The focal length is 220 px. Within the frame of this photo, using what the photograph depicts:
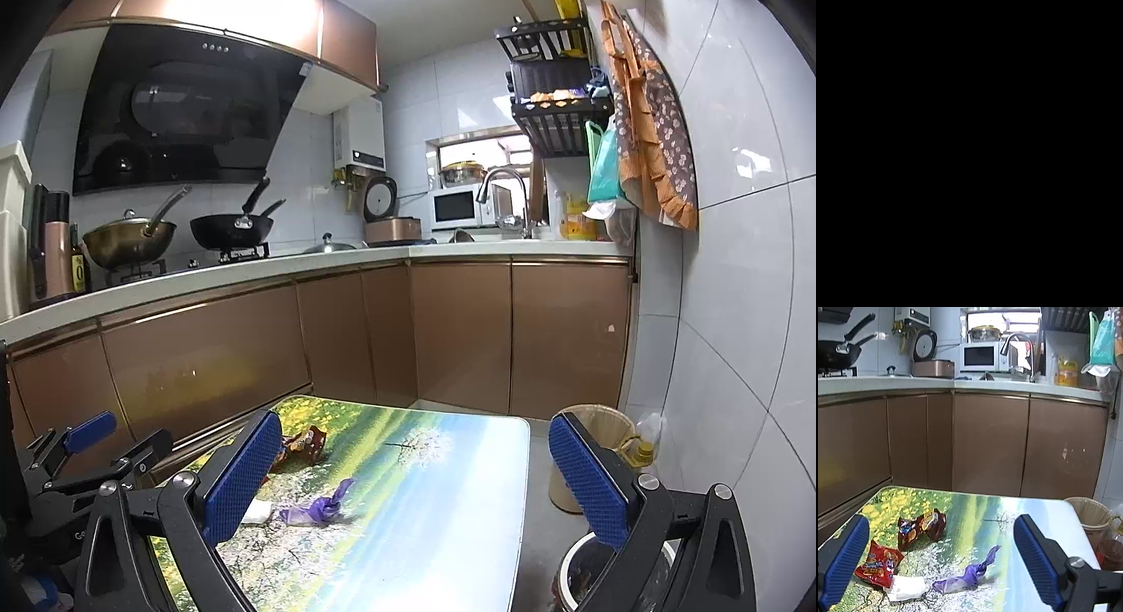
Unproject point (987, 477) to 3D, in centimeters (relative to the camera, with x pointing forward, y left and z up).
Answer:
(137.5, -10.7, -10.8)

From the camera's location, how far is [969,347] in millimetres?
1689

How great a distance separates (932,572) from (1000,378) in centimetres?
157.3

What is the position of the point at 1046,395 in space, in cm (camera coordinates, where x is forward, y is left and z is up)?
(112.4, -41.5, 33.8)

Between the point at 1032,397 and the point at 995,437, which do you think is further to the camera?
the point at 995,437

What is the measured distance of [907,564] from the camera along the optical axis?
38.1 centimetres

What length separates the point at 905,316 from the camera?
1365 millimetres

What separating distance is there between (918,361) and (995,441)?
93.9 centimetres

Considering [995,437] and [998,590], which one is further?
[995,437]

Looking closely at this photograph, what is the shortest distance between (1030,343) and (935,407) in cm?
99.5

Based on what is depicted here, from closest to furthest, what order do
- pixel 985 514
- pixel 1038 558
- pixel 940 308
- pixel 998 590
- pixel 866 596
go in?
pixel 1038 558 → pixel 866 596 → pixel 998 590 → pixel 985 514 → pixel 940 308

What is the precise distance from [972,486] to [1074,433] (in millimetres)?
708

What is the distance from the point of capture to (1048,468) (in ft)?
4.054

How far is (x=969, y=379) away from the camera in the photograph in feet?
5.227

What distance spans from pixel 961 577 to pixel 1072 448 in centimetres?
104.0

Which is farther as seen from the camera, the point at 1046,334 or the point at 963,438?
the point at 1046,334

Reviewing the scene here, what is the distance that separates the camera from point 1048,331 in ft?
4.775

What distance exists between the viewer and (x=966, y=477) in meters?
1.424

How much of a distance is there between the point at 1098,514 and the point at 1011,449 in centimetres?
61.2

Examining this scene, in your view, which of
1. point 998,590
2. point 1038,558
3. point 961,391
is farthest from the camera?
point 961,391

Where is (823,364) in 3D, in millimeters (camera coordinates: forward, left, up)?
(701, 583, 390)

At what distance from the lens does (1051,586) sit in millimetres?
71

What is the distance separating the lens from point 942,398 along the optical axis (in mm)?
1176
